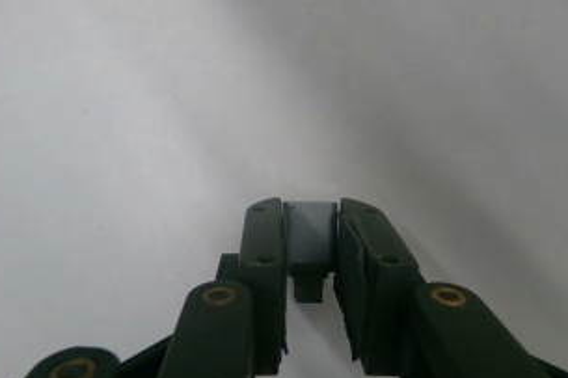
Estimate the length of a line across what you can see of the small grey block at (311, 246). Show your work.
Actual size: about 2.6 cm
Endpoints: (311, 202), (311, 302)
Apparent size = 302 - 202 = 100 px
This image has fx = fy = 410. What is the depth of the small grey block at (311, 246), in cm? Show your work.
Distance = focal length * actual size / apparent size = 410 * 2.6 / 100 = 10.7 cm
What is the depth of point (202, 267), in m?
0.128
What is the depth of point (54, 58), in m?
0.144
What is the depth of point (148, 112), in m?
0.138
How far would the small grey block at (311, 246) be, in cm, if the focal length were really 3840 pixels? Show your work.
Distance = focal length * actual size / apparent size = 3840 * 2.6 / 100 = 99.8 cm
